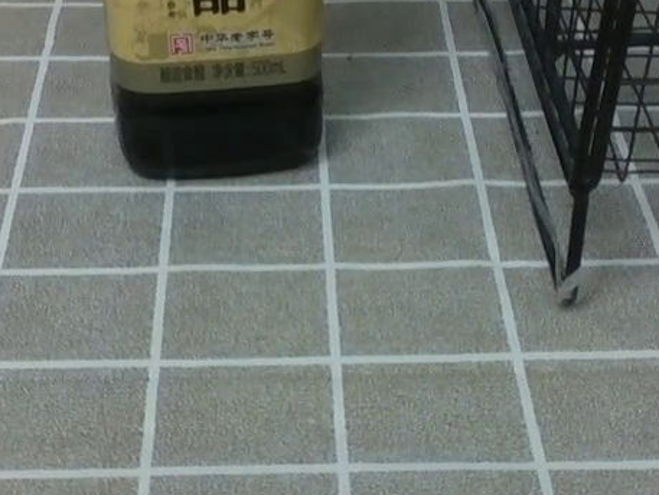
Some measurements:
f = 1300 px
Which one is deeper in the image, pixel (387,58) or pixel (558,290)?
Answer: Pixel (387,58).
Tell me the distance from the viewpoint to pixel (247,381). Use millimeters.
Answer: ~339 millimetres.
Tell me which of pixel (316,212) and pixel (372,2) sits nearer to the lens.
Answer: Pixel (316,212).
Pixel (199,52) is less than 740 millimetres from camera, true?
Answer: Yes.
